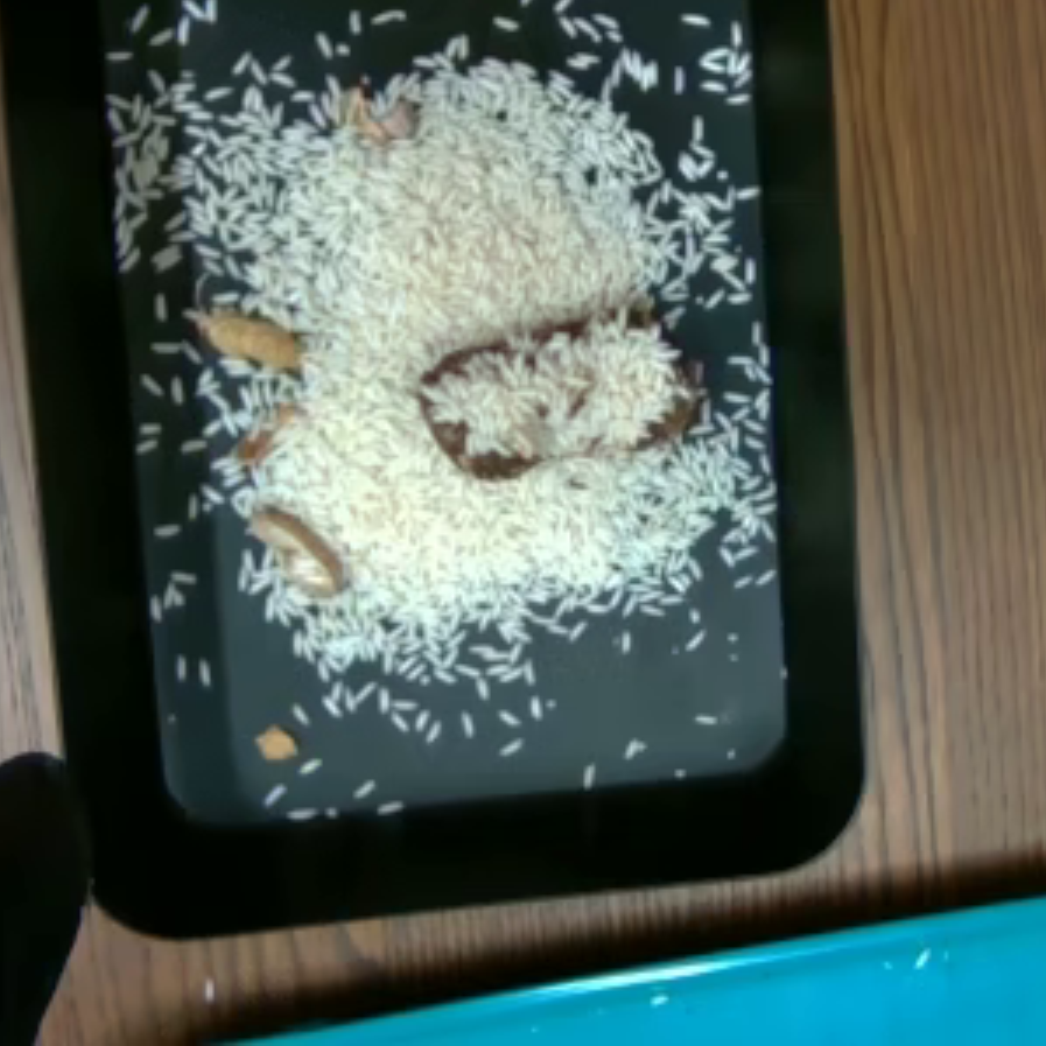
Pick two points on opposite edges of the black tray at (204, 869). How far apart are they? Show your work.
Physical size ≈ 20.9 cm
Edge pixels: (29, 365), (836, 318)
Apparent size = √((836 − 29)² + (365 − 318)²) = 808 px
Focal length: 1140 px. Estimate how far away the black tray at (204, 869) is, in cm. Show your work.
Distance = focal length × physical size / apparent size = 1140 × 20.9 / 808 = 29.5 cm
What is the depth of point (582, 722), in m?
0.31
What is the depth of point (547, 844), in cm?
30.5
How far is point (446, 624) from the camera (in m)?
0.30
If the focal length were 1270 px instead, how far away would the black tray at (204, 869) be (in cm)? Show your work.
Distance = focal length × physical size / apparent size = 1270 × 20.9 / 808 = 32.9 cm
